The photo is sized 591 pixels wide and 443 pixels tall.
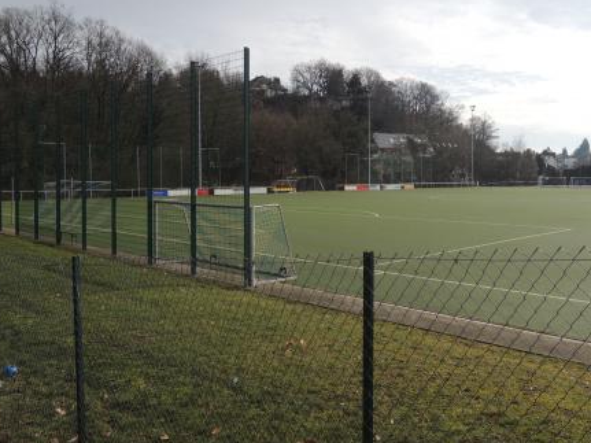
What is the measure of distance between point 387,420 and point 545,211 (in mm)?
27256

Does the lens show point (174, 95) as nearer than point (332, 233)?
Yes

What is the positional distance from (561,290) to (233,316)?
543 centimetres

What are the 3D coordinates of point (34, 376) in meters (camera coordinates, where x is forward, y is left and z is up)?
(6.04, 2.38, -1.41)

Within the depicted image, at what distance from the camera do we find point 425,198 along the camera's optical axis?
43.3 m

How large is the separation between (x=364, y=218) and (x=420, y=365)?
1966cm

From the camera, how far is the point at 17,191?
18.5 metres

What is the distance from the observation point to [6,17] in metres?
62.3

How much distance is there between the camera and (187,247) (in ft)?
43.7

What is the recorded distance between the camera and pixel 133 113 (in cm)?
2228

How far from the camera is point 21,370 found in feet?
20.4

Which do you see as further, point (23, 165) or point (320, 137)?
point (320, 137)

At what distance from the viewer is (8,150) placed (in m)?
22.7

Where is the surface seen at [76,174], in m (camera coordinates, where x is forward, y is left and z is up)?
(25.98, 8.77, 1.88)

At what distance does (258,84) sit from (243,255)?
40.5 m

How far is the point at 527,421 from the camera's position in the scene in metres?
4.64

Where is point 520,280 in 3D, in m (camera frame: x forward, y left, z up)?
(10.95, -3.89, -1.02)

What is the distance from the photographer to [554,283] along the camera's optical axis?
10.7 m

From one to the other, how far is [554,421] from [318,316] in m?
3.88

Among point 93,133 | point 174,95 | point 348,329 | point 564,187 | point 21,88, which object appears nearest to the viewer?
point 348,329

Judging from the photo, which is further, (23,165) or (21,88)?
(21,88)

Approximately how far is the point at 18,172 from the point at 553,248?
16.0 m

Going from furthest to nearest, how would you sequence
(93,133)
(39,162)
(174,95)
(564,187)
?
1. (564,187)
2. (93,133)
3. (39,162)
4. (174,95)
